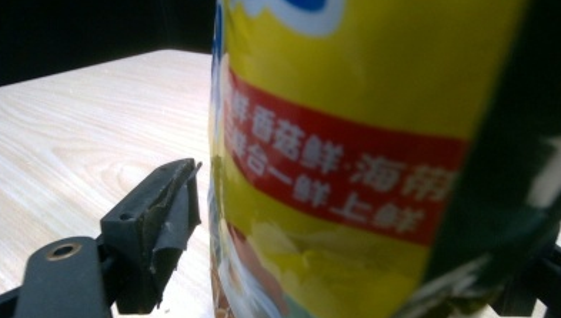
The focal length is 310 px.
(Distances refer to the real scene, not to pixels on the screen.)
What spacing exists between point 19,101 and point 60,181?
26.5 cm

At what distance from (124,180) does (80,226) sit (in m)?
0.051

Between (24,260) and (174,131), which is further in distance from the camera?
(174,131)

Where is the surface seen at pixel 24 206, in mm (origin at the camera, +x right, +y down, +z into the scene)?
(-181, 33, 218)

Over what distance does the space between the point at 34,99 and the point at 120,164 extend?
27.4 centimetres

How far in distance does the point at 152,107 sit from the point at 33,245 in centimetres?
22.6

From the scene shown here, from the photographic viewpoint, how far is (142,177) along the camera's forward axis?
0.243m

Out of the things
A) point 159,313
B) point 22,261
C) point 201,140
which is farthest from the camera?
point 201,140

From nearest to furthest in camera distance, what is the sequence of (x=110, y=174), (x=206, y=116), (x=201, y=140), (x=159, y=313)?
(x=159, y=313), (x=110, y=174), (x=201, y=140), (x=206, y=116)

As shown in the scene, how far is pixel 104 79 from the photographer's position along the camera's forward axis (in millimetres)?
495

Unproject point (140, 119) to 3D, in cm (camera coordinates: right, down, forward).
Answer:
(-15.7, -4.5, 34.7)

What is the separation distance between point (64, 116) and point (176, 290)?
1.032 ft

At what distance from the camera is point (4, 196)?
0.758ft

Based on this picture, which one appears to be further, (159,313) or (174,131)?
(174,131)

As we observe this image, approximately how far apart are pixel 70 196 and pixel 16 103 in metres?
0.291

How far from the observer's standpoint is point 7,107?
15.68 inches

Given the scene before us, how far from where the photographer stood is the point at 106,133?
319 mm

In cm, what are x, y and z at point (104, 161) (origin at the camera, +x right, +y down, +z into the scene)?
(-15.2, 0.2, 26.7)

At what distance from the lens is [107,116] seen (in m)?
0.359

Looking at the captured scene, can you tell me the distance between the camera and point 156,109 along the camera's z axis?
0.371 m

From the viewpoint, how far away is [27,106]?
39.9cm

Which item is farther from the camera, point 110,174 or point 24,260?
point 110,174

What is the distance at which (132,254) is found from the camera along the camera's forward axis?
0.065 metres
